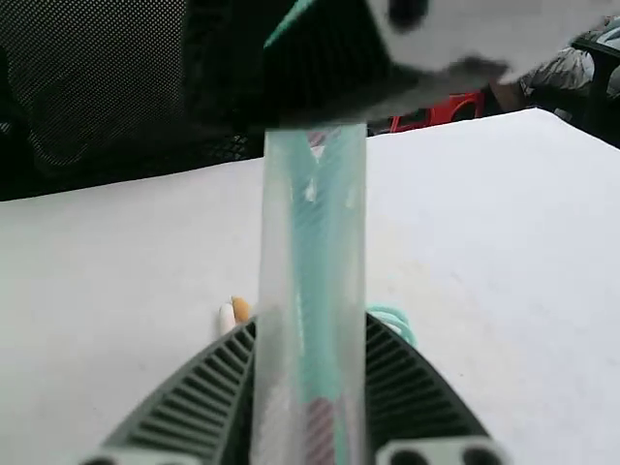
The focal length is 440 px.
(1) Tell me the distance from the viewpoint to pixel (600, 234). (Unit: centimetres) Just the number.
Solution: 45.8
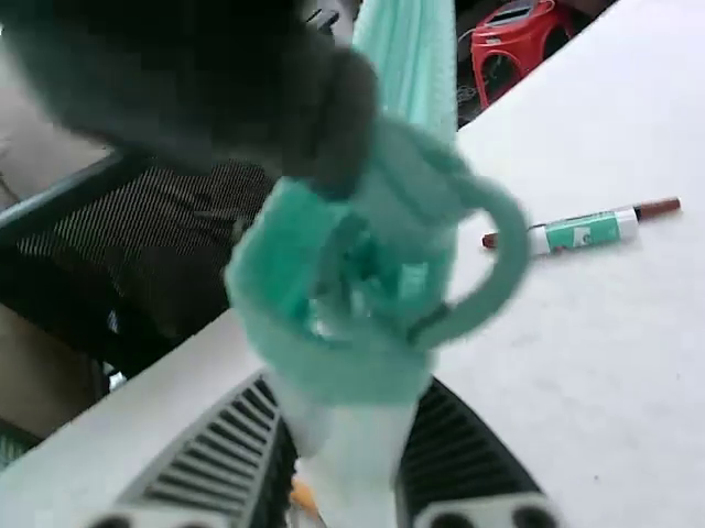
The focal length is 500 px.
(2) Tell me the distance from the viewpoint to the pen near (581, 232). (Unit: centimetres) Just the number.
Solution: 33.1
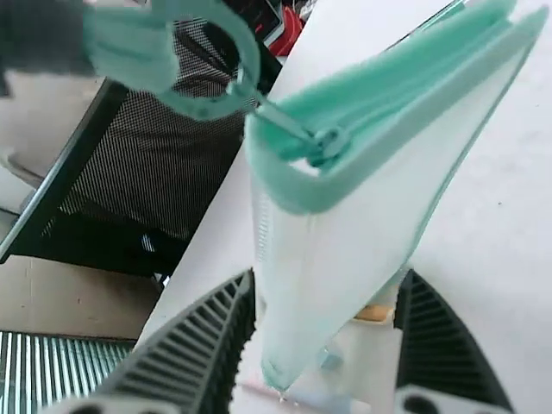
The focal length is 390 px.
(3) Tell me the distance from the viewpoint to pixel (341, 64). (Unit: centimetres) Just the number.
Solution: 41.2
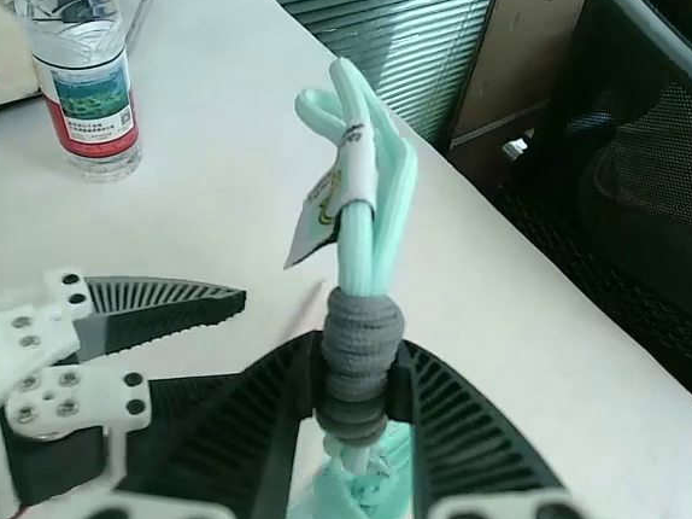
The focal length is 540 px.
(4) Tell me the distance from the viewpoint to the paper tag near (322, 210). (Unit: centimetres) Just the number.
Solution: 14.3
